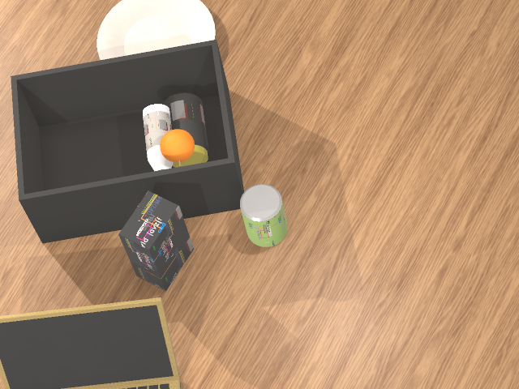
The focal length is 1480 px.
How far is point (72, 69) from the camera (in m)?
2.673
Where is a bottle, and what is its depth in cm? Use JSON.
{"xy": [155, 134], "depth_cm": 266.1}
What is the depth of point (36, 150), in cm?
274.8
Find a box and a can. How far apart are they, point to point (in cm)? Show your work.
Box: at (156, 241), depth ≈ 249.5 cm
Can: at (263, 215), depth ≈ 255.6 cm
Gap across the image ≈ 18.6 cm
Depth gap = 255.6 - 249.5 = 6.1 cm
Total distance = √(gap across the image² + depth gap²) = √(18.6² + 6.1²) = 19.6 cm
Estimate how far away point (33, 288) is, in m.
2.662
